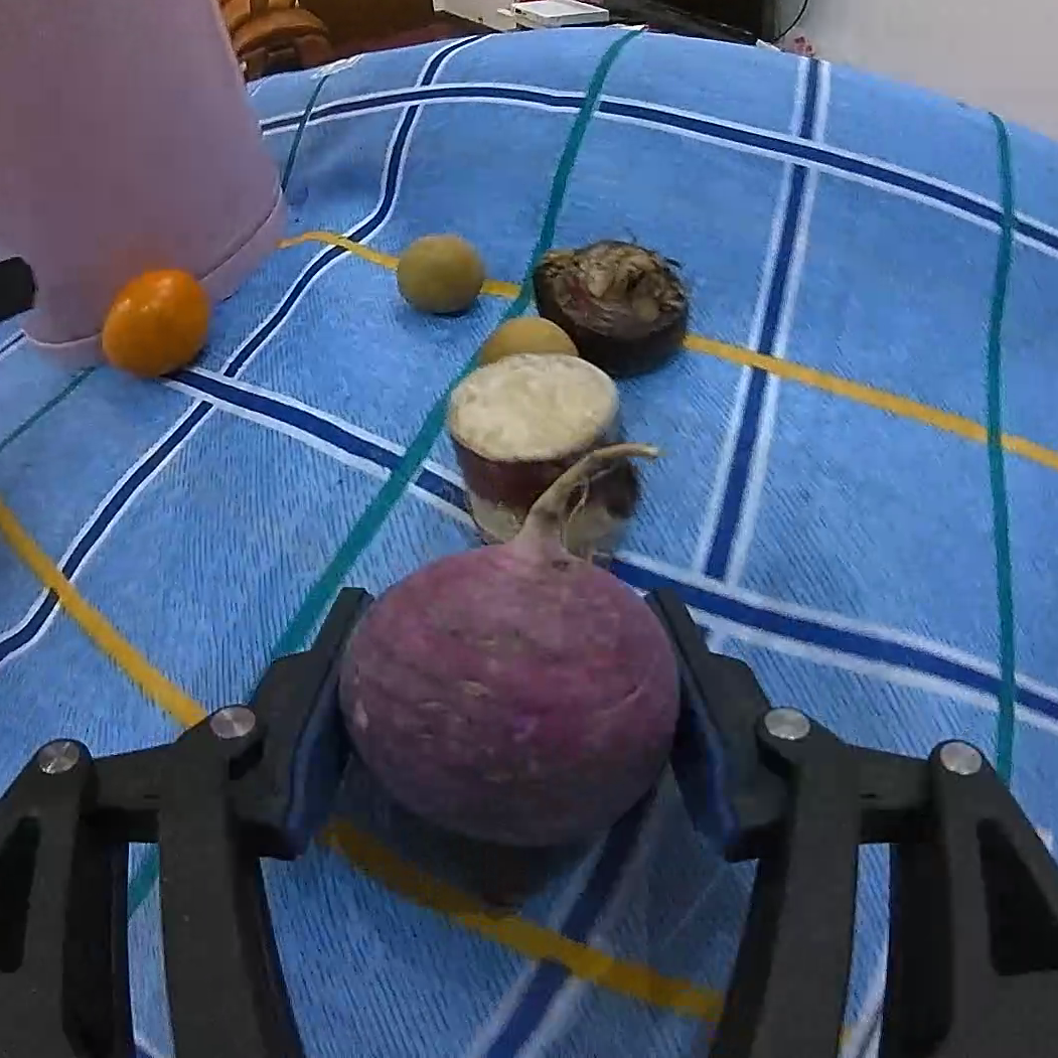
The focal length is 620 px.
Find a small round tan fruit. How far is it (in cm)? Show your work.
Position in the image: (438, 274)
Opposite edges: (397, 274), (484, 274)
Span in pixels = 484 - 397 = 87 px
True span: about 2.8 cm
Depth = focal length * true span / span in pixels = 620 * 2.8 / 87 = 20.0 cm
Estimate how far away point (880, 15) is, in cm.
95.3
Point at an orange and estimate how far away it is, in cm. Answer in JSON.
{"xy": [153, 333], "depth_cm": 17.8}
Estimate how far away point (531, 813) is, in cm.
7.0
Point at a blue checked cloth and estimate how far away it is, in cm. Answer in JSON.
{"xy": [824, 205], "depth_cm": 17.3}
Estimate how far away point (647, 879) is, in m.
0.090
